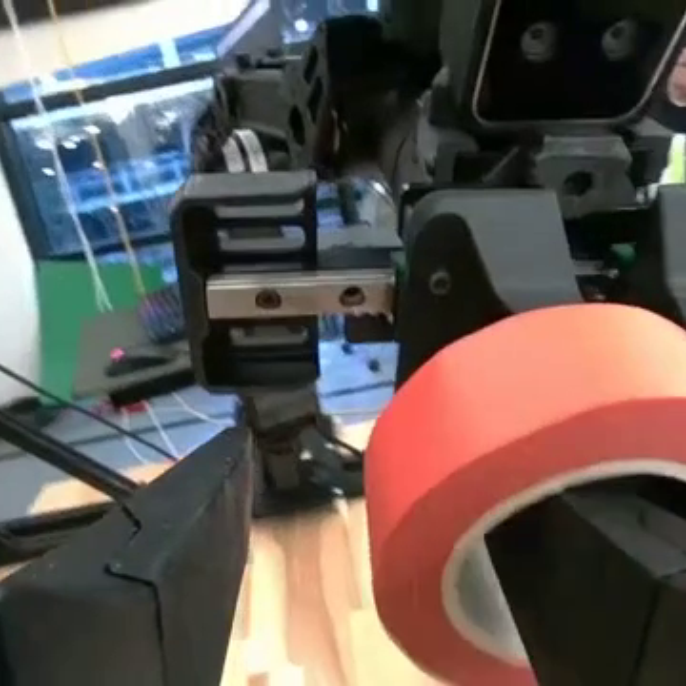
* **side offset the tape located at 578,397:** right 2.4 cm
